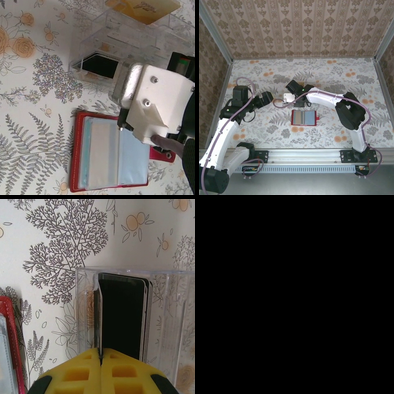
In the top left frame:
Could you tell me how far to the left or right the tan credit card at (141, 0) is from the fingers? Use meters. Roughly 0.088 m to the right.
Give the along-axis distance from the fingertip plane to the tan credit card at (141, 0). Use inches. 8.4 in from the fingertips.
